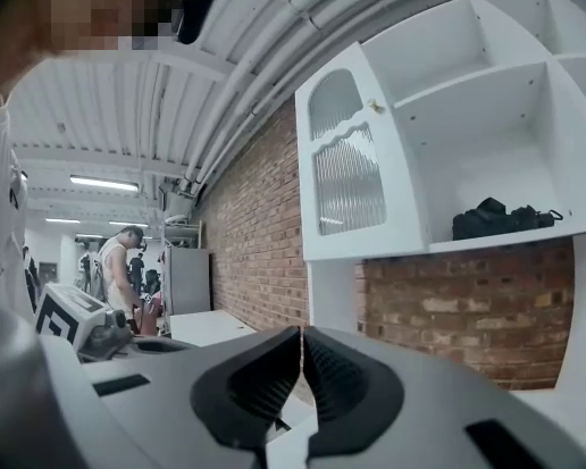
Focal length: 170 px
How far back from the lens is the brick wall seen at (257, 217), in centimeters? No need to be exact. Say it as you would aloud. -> One hundred thirty-seven centimetres.
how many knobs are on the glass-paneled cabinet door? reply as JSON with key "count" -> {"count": 1}
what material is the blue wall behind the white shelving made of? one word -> Brick (it's reddish-brown, not blue)
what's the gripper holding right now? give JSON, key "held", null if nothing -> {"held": null}
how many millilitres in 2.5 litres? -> 2500 ml
